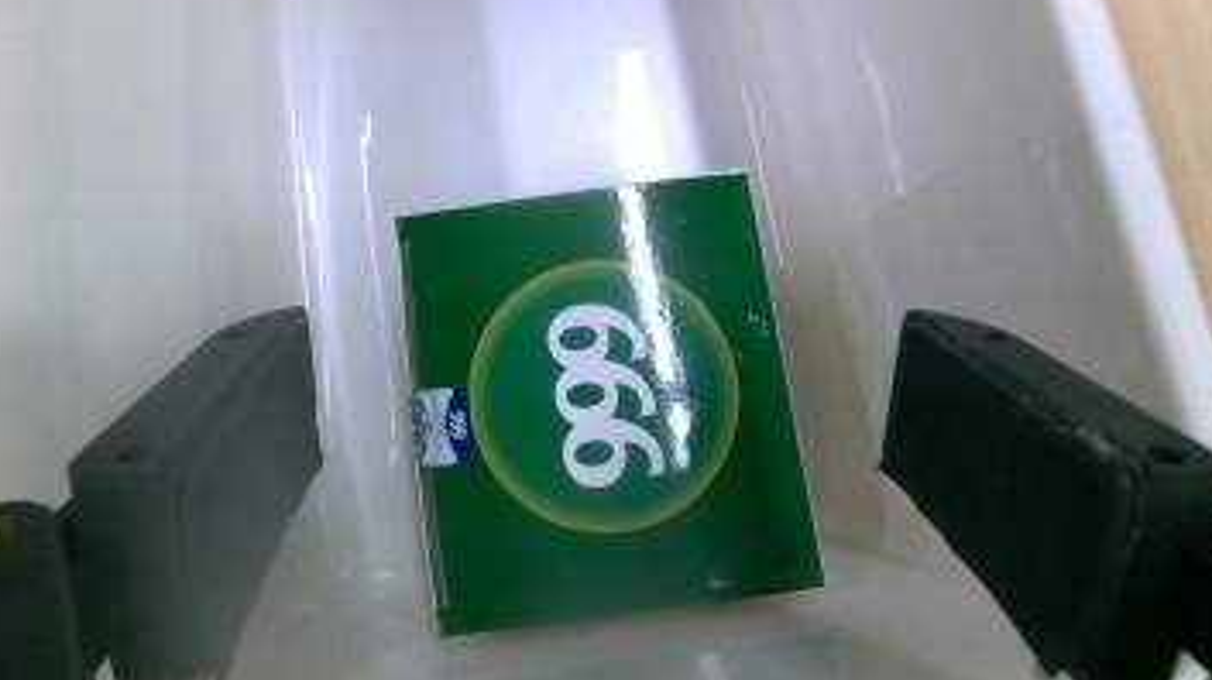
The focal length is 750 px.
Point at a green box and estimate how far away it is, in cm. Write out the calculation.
Pixel: (619, 499)
Opposite edges: (575, 193), (631, 608)
Size in the image = √((631 - 575)² + (608 - 193)²) = 419 px
Real size ≈ 8.4 cm
Distance = focal length · real size / size in the image = 750 · 8.4 / 419 = 15.0 cm
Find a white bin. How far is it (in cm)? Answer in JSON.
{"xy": [248, 70], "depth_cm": 22.2}
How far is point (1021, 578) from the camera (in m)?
0.078
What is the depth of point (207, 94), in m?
0.196
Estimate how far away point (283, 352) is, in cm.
8.9
